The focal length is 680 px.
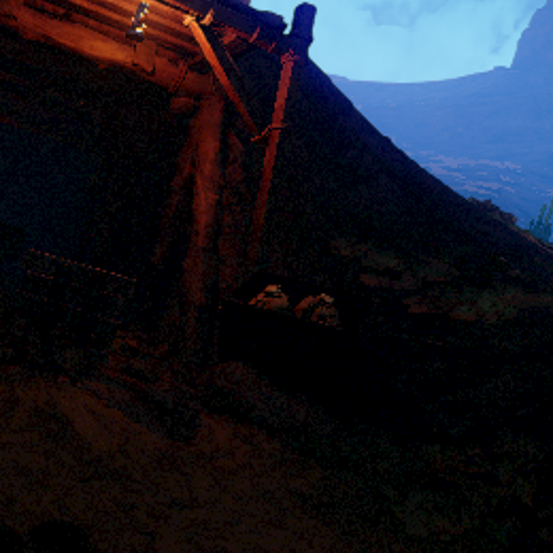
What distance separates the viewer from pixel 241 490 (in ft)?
16.8

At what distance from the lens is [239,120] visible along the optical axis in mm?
11140

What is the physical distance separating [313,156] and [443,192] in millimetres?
2995

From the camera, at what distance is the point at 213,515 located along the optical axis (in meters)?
4.20

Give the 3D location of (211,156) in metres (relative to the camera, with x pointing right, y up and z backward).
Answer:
(-1.02, 1.81, -10.17)

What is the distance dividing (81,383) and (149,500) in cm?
210

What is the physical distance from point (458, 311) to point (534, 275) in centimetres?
436

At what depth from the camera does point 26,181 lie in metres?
22.4

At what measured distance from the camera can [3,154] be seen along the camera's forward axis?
20.4m

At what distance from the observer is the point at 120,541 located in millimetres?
3300

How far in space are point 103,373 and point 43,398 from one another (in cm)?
153

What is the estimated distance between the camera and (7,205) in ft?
72.7

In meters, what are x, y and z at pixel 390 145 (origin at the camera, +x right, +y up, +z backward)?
(2.02, 2.53, -13.84)

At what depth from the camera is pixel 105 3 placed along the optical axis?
9.11m

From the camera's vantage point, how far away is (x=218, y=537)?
392cm

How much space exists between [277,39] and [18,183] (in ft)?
54.2

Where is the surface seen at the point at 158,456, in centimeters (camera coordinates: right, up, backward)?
(-91, -135, -508)
